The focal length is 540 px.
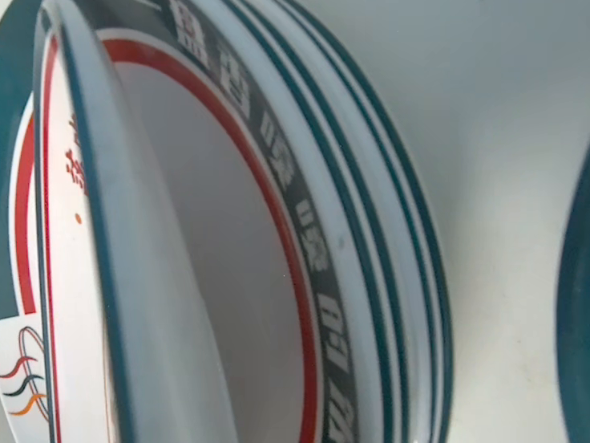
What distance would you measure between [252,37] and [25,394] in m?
0.176

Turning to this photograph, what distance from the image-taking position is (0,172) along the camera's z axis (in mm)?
197

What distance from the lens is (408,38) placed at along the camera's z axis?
0.140m

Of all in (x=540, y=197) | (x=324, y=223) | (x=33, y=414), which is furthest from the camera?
(x=33, y=414)

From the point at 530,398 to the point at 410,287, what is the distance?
0.050 metres

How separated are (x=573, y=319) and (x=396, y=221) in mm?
35

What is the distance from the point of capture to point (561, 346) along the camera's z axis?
10.8 cm

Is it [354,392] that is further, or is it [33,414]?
[33,414]

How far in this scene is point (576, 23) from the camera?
11.8 centimetres

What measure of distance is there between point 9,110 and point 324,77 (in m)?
0.126

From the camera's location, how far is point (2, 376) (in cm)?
22.1

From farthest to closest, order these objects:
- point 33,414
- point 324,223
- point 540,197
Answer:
point 33,414, point 540,197, point 324,223

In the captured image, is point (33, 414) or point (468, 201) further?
point (33, 414)

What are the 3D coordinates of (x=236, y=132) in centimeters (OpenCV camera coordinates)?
(-1.4, -1.8, 11.7)

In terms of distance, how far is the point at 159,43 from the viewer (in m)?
0.125

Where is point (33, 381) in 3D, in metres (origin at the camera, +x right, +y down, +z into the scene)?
(-0.107, 0.061, 0.206)

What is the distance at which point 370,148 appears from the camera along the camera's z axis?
11.5 centimetres

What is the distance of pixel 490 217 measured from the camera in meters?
0.136

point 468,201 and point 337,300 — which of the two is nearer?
point 337,300

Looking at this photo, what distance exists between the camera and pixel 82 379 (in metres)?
0.178

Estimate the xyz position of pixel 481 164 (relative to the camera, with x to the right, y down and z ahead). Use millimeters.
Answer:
(43, -13, 135)

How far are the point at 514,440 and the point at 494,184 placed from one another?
0.198ft
